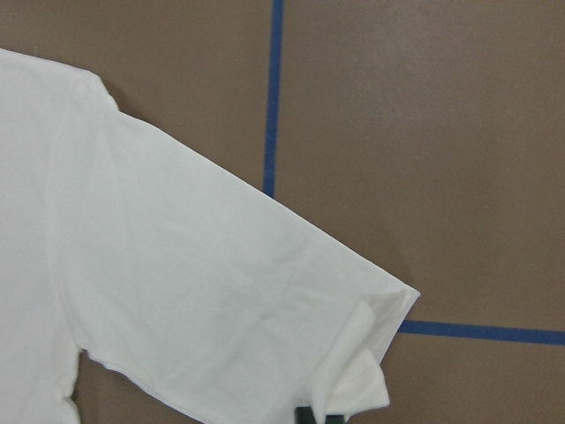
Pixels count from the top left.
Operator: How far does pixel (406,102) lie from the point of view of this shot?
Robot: 32.4 cm
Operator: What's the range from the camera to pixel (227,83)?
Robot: 35.4 cm
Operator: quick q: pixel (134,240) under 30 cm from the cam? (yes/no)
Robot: no
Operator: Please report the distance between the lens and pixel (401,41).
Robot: 32.9 cm
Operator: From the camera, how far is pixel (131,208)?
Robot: 35.4 cm
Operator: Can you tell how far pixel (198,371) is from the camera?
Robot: 33.7 cm
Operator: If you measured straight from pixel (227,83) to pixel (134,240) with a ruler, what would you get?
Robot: 15.8 cm
